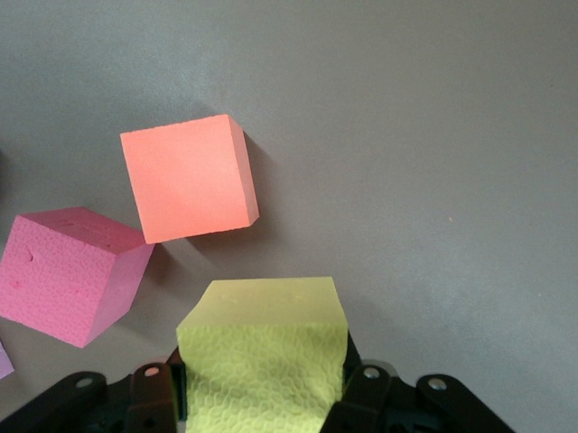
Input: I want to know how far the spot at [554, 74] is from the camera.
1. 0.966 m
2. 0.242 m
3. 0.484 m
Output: 2
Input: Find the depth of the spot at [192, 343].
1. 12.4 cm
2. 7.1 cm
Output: 1
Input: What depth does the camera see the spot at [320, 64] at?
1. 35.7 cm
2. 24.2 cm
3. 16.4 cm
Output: 2
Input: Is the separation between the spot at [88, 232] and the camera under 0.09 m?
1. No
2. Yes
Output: 1
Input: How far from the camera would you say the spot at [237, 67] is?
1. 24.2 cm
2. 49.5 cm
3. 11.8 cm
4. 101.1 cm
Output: 1
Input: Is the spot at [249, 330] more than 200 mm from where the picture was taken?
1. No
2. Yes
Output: 1
